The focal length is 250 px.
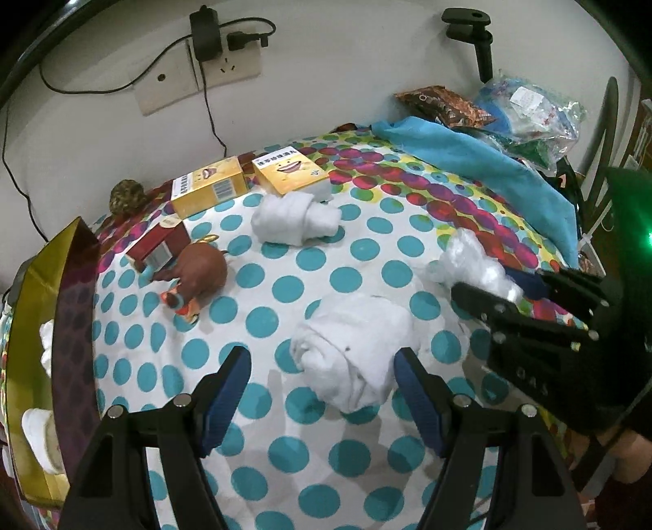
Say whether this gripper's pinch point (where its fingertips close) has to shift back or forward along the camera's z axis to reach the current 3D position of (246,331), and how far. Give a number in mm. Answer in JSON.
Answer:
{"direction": "forward", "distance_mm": 39}

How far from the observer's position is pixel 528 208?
0.219m

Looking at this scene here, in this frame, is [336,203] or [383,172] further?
[383,172]

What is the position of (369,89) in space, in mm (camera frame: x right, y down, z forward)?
(74, -301, 302)

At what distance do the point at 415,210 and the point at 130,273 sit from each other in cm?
30.3

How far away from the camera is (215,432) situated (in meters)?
0.068

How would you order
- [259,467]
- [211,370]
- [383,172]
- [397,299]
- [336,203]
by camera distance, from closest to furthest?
[259,467] < [211,370] < [397,299] < [336,203] < [383,172]

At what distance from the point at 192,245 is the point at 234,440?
5.54 inches

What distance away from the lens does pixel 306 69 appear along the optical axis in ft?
0.833

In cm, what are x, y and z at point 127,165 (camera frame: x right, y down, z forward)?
(-28.7, -17.0, 25.6)

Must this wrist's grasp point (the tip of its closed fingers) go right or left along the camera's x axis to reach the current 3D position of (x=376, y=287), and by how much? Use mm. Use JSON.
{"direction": "right", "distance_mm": 41}

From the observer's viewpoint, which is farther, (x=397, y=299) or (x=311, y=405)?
(x=397, y=299)

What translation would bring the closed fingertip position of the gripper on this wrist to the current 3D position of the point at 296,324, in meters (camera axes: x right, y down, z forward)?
(-0.018, -0.005, 0.040)

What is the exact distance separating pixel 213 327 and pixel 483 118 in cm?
43.4

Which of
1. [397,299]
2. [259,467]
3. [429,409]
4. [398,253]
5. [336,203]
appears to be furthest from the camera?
[336,203]

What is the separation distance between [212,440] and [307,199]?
0.562ft

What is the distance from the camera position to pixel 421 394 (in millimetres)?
81

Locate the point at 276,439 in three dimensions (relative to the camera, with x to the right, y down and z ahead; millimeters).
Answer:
(-28, 95, 127)

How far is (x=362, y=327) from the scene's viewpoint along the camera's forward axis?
0.119 meters

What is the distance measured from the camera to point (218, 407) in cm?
7.4

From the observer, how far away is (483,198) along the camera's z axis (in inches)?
9.53

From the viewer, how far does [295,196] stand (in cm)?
18.7

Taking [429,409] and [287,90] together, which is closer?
[429,409]

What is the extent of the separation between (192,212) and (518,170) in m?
0.382

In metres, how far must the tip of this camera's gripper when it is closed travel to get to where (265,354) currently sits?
0.049

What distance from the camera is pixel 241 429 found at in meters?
0.130

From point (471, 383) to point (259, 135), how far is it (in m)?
0.387
